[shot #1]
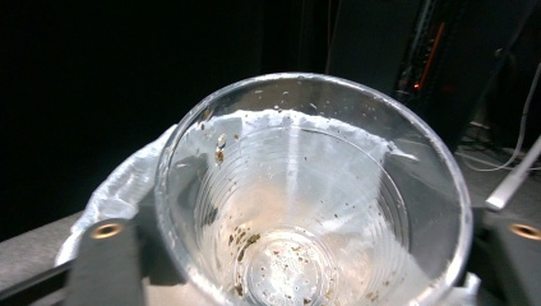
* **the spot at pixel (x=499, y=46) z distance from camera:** 1.192 m
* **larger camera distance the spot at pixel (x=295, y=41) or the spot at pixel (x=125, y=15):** the spot at pixel (x=295, y=41)
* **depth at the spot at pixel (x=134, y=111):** 0.948 m
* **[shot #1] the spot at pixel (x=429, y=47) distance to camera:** 1.702 m
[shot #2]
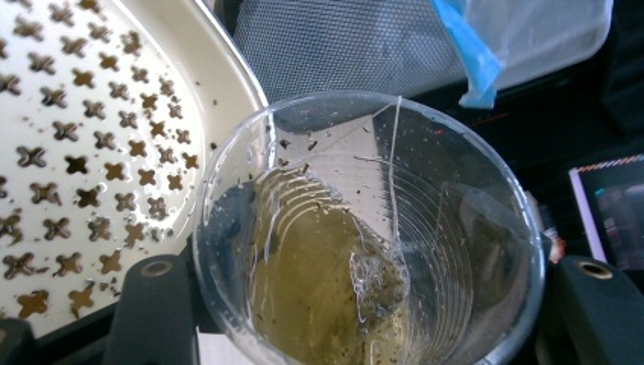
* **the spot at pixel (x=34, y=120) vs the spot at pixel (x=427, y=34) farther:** the spot at pixel (x=427, y=34)
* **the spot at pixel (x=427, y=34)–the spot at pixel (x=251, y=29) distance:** 0.152 m
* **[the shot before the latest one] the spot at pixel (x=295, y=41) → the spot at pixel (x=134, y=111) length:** 0.838 m
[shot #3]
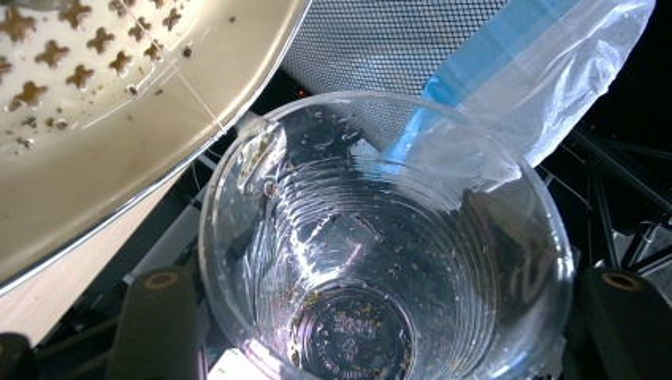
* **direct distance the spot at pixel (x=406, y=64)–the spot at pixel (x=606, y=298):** 0.221 m
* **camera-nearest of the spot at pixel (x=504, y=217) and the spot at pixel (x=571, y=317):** the spot at pixel (x=571, y=317)
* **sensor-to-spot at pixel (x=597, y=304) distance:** 0.063 m
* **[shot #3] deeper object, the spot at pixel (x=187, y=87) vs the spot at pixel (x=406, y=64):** the spot at pixel (x=406, y=64)
